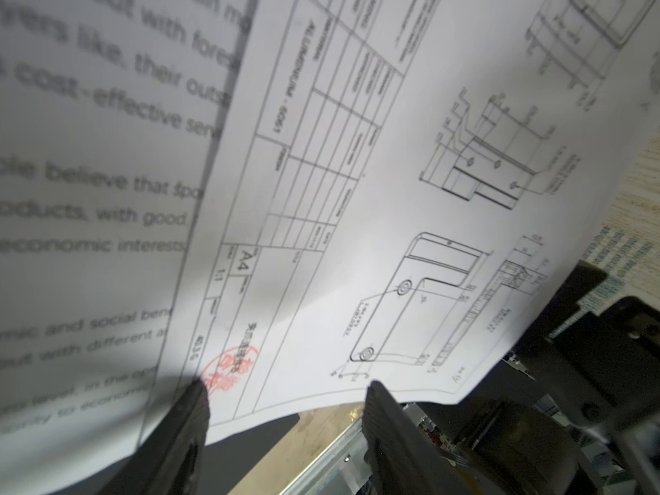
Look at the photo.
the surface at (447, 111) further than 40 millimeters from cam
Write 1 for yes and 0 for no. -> 1
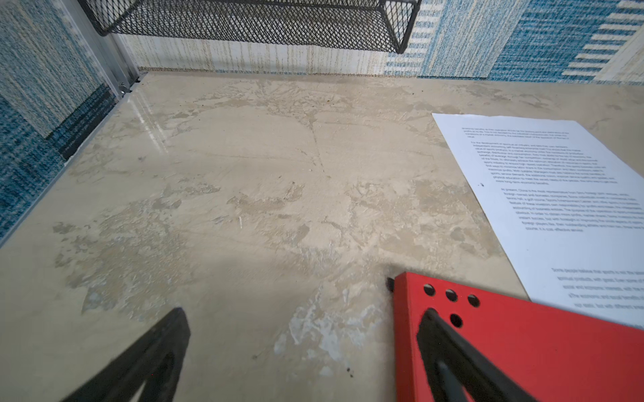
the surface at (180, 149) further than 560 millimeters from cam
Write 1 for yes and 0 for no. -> 0
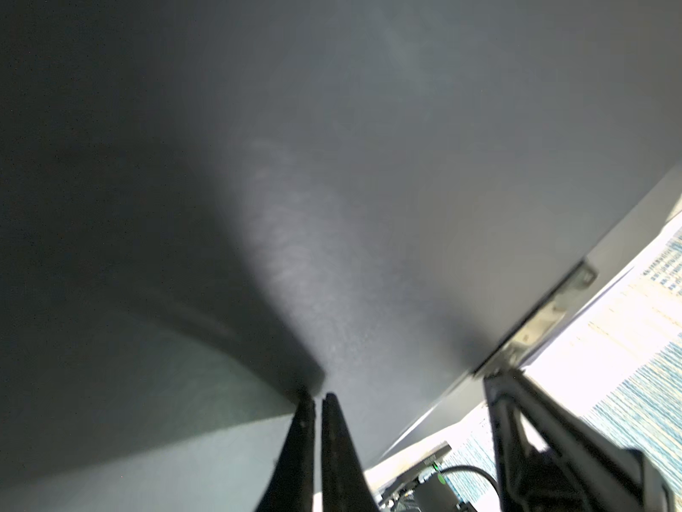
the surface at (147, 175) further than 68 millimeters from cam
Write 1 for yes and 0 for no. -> 0
